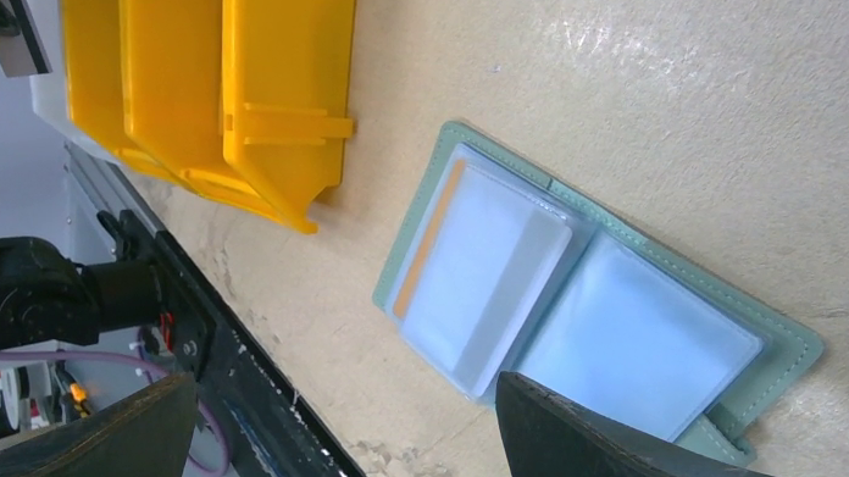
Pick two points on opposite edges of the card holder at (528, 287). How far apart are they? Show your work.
Real size ≈ 16.3 cm
Edges: (403, 223), (744, 426)
Size in pixels = √((744 − 403)² + (426 − 223)²) = 397 px
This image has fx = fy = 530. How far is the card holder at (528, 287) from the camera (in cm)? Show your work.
Distance = focal length × real size / size in pixels = 530 × 16.3 / 397 = 21.8 cm
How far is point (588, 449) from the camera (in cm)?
9.0
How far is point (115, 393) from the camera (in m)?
0.680
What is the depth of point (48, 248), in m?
0.435
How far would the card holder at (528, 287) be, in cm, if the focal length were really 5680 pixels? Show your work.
Distance = focal length × real size / size in pixels = 5680 × 16.3 / 397 = 233.2 cm
